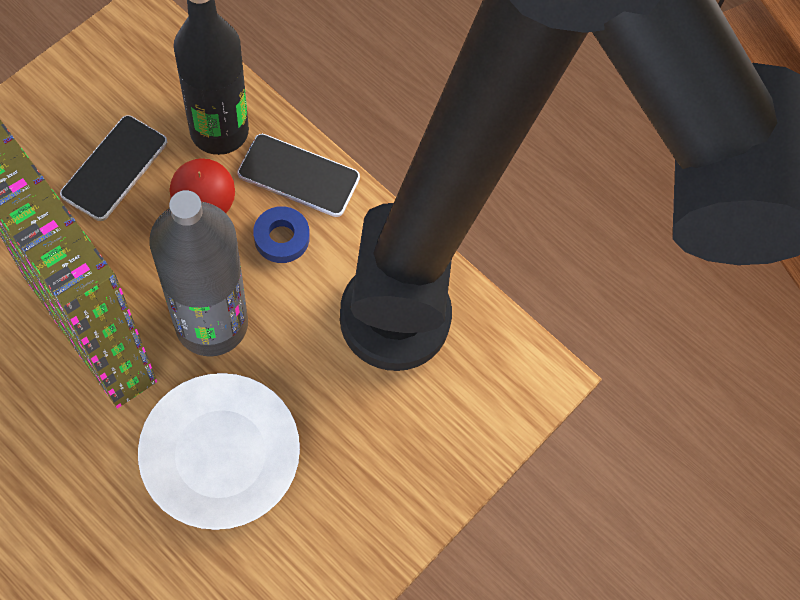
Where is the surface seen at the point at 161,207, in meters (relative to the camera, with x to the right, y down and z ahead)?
(-0.298, -0.115, 1.466)

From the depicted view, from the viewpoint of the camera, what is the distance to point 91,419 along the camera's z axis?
53.44 inches

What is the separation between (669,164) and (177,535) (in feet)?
5.303

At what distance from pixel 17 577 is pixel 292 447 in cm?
33.0

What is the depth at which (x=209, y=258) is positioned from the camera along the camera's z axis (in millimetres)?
1173

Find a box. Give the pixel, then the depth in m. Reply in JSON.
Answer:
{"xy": [69, 276], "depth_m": 1.084}

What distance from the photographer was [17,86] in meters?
1.518

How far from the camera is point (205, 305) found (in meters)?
1.250

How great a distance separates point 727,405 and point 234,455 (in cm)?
133.1

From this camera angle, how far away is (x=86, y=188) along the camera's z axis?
1.460 m

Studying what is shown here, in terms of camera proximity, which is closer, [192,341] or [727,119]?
[727,119]

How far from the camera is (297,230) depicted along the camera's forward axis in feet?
4.743

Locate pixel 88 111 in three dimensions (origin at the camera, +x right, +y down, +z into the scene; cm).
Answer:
(-40.1, -24.2, 151.1)

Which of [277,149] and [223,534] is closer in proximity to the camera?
[223,534]

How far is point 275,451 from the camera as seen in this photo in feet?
4.424

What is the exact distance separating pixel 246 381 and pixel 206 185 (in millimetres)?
240

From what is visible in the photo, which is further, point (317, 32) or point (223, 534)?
point (317, 32)

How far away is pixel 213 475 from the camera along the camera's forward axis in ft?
4.390
